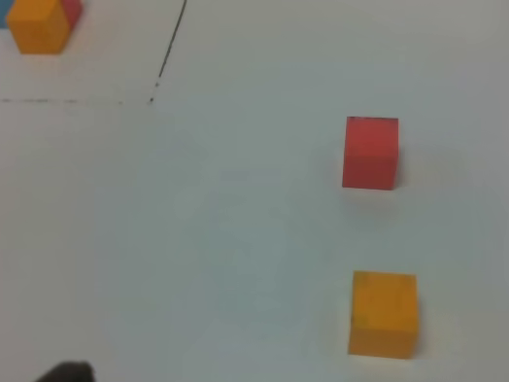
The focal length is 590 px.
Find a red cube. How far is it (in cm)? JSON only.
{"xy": [370, 152], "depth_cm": 43.9}
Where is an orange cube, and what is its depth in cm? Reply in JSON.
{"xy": [385, 313], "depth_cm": 35.7}
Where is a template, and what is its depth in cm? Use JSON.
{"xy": [116, 58], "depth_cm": 57.1}
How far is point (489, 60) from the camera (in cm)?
57.2
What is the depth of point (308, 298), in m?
0.404
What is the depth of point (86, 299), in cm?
40.2
